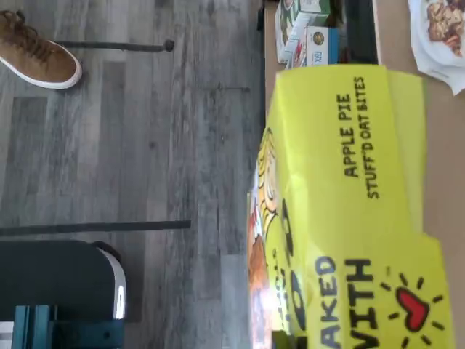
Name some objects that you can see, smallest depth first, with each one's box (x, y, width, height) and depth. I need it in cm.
1. green and white box: [275, 0, 56, 63]; 91.1 cm
2. brown shoe: [0, 11, 82, 78]; 104.6 cm

